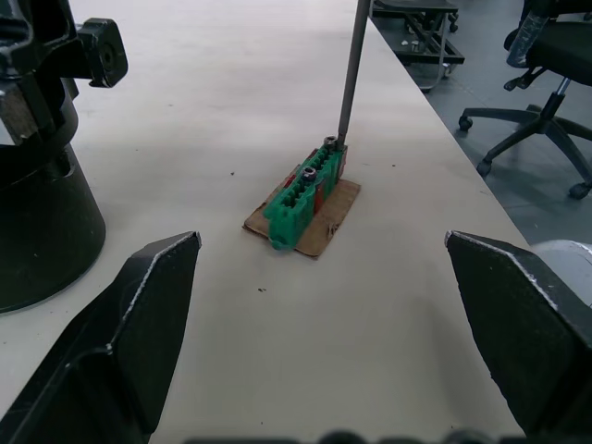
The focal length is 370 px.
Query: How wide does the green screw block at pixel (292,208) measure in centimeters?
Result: 1.4
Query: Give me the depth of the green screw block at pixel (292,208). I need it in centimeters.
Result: 11.5
